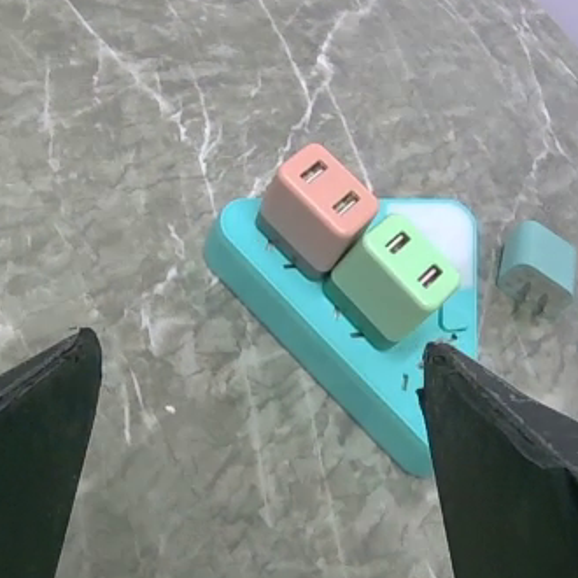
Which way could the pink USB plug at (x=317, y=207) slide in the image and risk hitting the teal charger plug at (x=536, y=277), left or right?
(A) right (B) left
(A)
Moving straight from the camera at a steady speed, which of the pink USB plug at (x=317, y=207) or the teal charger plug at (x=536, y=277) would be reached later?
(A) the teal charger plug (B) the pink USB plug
(A)
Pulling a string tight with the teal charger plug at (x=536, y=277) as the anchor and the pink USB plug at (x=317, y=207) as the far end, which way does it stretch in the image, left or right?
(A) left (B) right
(A)
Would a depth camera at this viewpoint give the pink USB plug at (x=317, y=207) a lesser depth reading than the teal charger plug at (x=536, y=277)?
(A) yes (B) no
(A)
